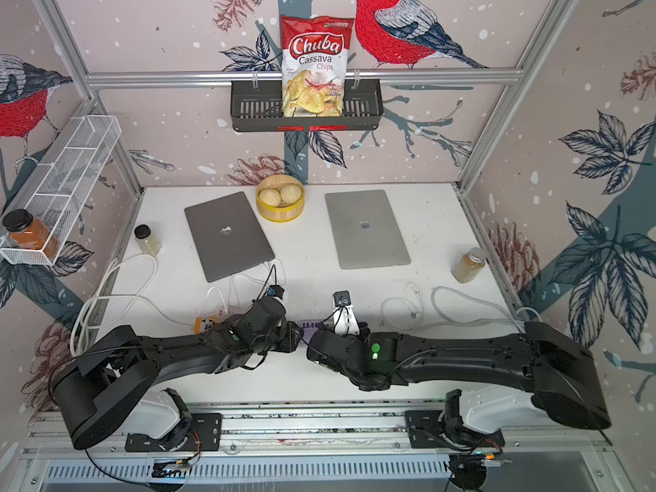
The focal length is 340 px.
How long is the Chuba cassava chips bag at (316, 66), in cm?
25.0
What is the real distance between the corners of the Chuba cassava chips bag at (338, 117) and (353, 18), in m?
0.245
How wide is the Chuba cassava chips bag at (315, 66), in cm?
16.4
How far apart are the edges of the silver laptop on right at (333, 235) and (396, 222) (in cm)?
21.6
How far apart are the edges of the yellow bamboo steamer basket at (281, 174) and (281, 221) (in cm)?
18.6
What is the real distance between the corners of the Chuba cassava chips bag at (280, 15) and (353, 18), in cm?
18.5
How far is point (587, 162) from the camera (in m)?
0.769
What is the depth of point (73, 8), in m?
0.825
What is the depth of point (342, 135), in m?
1.152
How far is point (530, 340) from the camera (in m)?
0.456
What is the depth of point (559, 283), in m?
0.858
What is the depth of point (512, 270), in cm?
102.9
